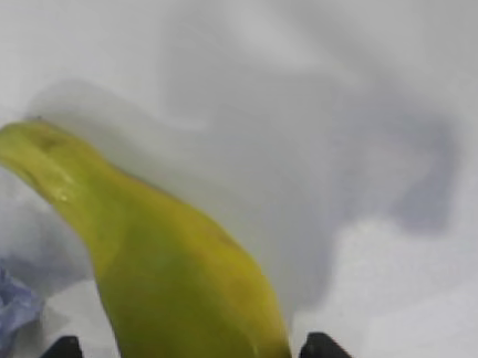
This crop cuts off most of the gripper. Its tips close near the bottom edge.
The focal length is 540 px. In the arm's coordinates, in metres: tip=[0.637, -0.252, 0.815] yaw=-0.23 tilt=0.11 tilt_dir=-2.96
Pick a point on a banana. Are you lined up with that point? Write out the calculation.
Banana: at (190, 325)
Going straight down, the gripper lands at: (187, 350)
Error right in the image ≈ 0.001 m
Error up in the image ≈ 0.016 m
Image right, in the arm's axes = (cos(yaw), sin(yaw)) = (cos(-0.23), sin(-0.23)) = (0.974, -0.228)
Image up, in the arm's axes = (-sin(yaw), cos(yaw)) = (0.228, 0.974)
Move = error right × image right + error up × image up = 0.001 × (0.974, -0.228) + 0.016 × (0.228, 0.974) = (0.005, 0.015) m
Goal = tip + move = (0.637, -0.252) + (0.005, 0.015) = (0.642, -0.237) m
Distance to move = √(0.005² + 0.015²) = 0.016 m
Lined up (within 0.02 m)? 0.016 < 0.02, so yes
